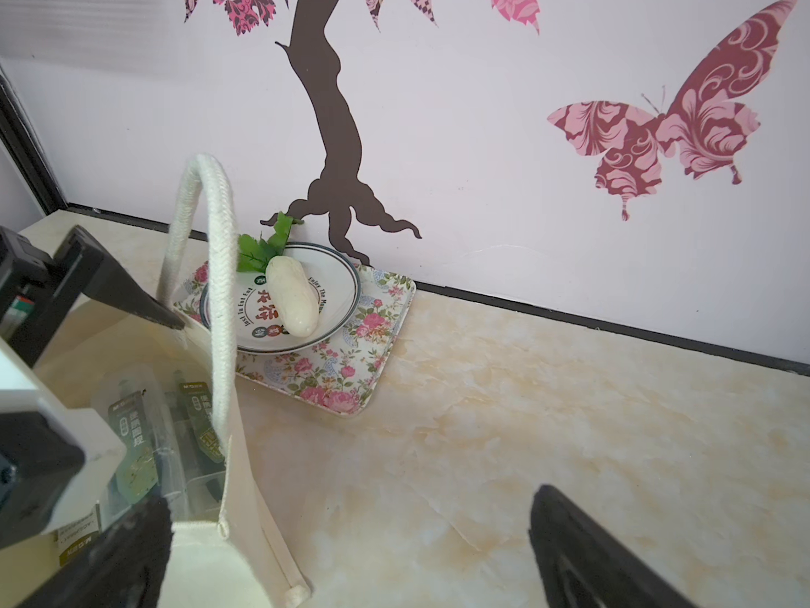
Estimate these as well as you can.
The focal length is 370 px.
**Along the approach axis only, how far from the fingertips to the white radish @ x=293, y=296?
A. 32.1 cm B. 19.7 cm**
A. 32.1 cm

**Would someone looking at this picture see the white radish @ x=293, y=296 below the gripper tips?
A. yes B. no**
B. no

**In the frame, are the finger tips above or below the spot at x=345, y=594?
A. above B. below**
A. above

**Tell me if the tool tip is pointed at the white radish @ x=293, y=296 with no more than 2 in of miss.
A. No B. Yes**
A. No

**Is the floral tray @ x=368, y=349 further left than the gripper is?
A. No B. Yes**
A. No

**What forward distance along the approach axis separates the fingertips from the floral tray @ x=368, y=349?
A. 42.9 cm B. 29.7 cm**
B. 29.7 cm

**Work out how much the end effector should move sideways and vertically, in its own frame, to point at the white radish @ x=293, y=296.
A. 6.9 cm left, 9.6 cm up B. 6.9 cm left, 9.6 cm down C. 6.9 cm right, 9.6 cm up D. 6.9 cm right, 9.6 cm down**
B. 6.9 cm left, 9.6 cm down

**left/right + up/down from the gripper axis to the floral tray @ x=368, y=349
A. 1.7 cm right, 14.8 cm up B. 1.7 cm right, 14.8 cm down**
B. 1.7 cm right, 14.8 cm down

